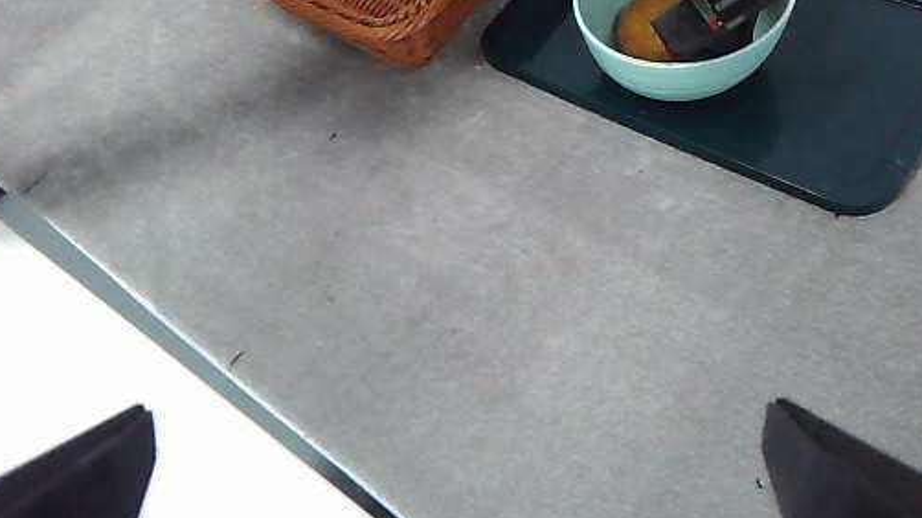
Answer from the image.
Q: Would the gripper be moving away from the dark tray seen at (x=838, y=120) if it traveled left?
A: Yes
Q: Can you tell me whether moving the gripper 20 in forward would leave its fingertips short of the dark tray seen at (x=838, y=120)?
A: No
